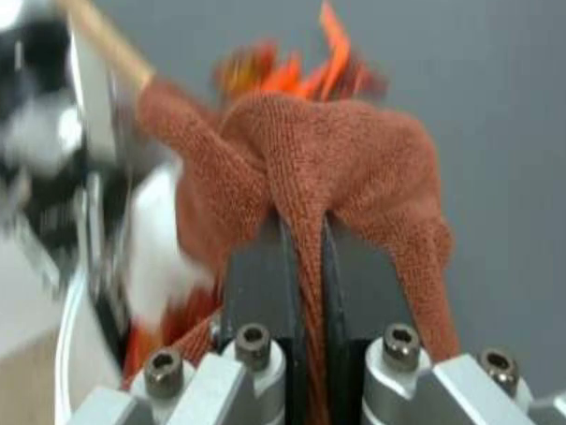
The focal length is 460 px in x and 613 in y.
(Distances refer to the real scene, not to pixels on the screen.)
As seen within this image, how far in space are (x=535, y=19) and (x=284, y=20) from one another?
230mm

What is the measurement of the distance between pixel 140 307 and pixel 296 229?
0.240 meters

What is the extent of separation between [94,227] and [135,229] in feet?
0.128

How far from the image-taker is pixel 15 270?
3.263ft

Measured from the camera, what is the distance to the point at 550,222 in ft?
0.834

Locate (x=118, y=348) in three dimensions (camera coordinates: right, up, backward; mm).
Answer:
(-110, -69, -298)

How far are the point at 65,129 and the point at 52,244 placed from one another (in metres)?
0.057

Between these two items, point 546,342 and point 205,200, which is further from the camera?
point 546,342

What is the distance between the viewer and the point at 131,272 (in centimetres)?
33.0

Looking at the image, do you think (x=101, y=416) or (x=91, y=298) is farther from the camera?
(x=91, y=298)

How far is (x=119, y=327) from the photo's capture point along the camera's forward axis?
30.9cm

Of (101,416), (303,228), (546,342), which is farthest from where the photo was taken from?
(546,342)

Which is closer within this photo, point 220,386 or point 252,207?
point 220,386

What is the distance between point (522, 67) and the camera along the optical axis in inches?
14.32

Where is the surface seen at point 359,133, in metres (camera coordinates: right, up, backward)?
(0.024, 0.018, -0.143)

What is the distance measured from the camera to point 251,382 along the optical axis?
8.1 centimetres

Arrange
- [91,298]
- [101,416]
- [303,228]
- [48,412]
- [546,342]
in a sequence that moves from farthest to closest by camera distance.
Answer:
1. [48,412]
2. [91,298]
3. [546,342]
4. [303,228]
5. [101,416]

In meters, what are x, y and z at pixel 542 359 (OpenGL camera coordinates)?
(0.112, -0.048, -0.200)

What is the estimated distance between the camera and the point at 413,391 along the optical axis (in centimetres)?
8.3

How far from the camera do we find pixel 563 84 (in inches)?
13.78

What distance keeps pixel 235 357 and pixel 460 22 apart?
394 mm

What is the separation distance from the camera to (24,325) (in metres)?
1.061

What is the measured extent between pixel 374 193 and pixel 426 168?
0.021m
